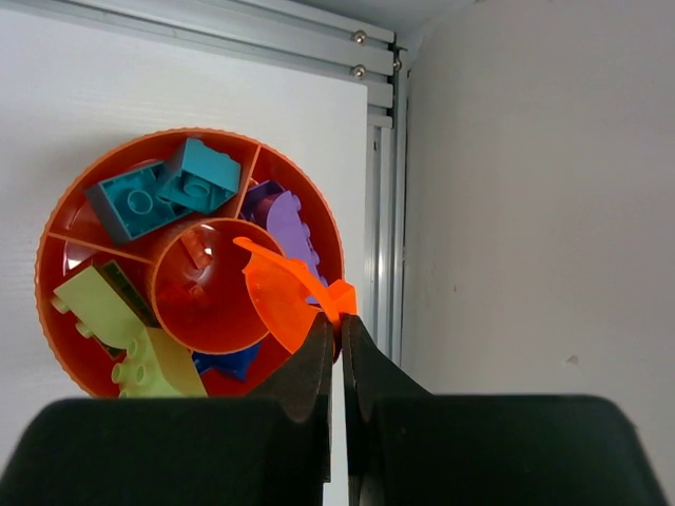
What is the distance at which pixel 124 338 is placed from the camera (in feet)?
0.649

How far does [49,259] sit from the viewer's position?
0.177m

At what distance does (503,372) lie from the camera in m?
0.312

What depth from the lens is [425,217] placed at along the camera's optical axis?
15.09 inches

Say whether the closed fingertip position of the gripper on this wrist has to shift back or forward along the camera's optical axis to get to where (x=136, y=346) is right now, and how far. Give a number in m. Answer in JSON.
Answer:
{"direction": "forward", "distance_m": 0.043}

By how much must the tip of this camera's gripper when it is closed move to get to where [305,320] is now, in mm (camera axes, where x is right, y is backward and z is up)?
(-12, -5, -2)

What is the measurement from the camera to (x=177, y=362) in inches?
7.53

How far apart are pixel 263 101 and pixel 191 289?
0.484 ft

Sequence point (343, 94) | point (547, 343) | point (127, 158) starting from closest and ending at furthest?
1. point (127, 158)
2. point (547, 343)
3. point (343, 94)

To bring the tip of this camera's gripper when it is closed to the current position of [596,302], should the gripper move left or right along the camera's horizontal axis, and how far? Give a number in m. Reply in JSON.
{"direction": "right", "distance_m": 0.156}

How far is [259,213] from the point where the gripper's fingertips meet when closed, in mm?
91

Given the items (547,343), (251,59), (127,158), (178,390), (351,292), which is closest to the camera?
(351,292)

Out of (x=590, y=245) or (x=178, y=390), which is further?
(x=590, y=245)

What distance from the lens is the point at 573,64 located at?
0.843 feet

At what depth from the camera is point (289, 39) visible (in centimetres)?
32.1

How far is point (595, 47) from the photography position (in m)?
0.245

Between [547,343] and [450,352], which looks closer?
[547,343]

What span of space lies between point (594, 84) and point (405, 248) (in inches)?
8.28

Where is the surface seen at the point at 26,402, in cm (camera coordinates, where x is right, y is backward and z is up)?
(-19.3, -24.8, -8.7)

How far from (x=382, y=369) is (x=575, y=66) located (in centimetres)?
25.9

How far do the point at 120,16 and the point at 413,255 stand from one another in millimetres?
296

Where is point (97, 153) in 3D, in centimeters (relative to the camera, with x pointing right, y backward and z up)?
(-15.5, -25.7, 6.6)

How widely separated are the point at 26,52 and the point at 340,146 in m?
0.208

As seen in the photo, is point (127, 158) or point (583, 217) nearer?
point (127, 158)

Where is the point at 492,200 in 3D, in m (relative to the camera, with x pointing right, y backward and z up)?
(0.112, -0.316, 0.044)

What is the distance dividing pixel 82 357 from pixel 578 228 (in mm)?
285

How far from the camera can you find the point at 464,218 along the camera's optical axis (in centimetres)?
34.2
